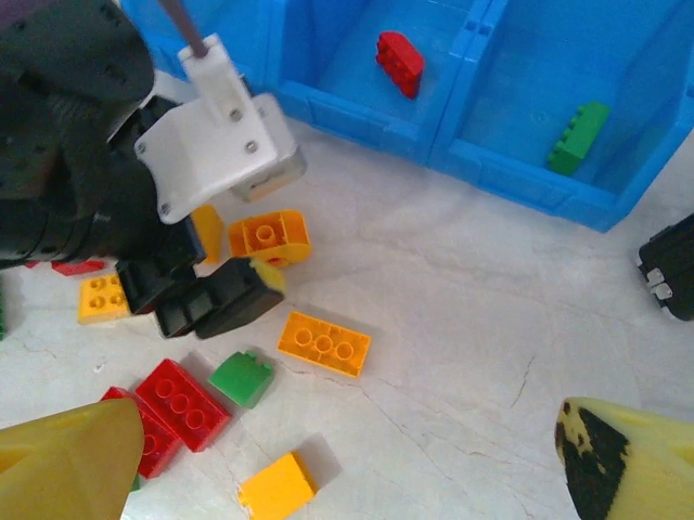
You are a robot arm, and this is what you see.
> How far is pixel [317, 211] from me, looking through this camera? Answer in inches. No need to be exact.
Around 15in.
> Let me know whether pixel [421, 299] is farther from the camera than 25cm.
yes
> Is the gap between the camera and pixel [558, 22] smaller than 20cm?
no
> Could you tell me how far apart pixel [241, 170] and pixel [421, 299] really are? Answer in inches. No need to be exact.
I'd say 8in.
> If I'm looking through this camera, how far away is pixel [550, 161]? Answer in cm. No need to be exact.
Close to 38cm.
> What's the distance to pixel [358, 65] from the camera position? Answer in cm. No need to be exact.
The depth is 44cm.
